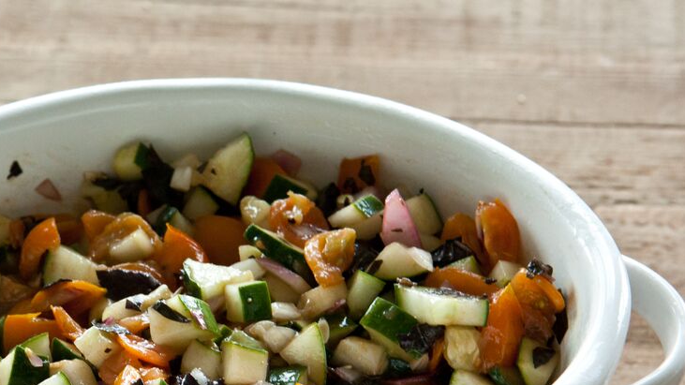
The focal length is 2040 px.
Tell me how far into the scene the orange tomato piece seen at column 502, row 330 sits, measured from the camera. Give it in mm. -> Around 640 millimeters.
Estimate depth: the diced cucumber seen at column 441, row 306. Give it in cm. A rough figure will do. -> Around 65 centimeters.
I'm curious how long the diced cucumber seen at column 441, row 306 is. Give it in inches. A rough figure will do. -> Around 1 inch.
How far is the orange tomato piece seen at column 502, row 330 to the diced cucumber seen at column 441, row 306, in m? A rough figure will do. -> Around 0.02 meters.
